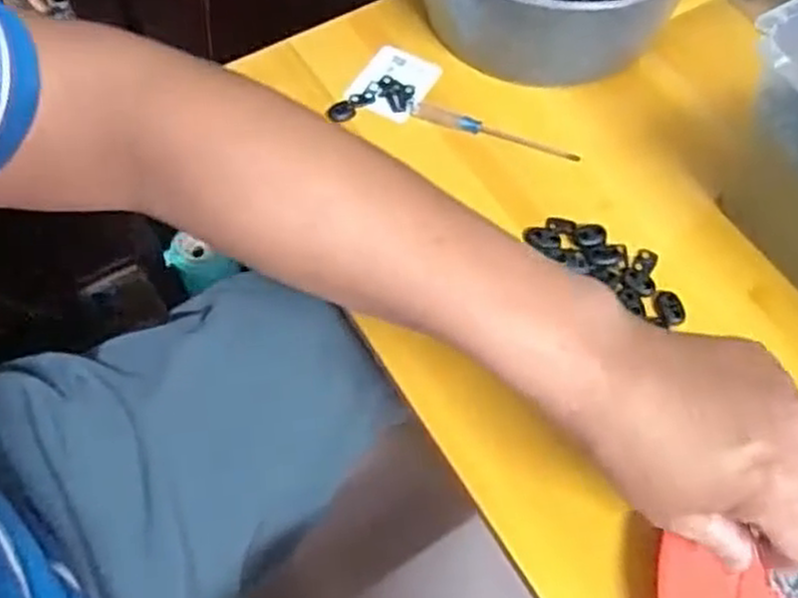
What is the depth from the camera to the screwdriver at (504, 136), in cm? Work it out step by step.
Opposite edges: (415, 109), (579, 158)
Physical size parallel to the image plane ~ 11.7 cm
Apparent size = sqrt((579 - 415)**2 + (158 - 109)**2) = 171 px
Focal length ~ 790 px
Distance = focal length * physical size / apparent size = 790 * 11.7 / 171 = 54.1 cm
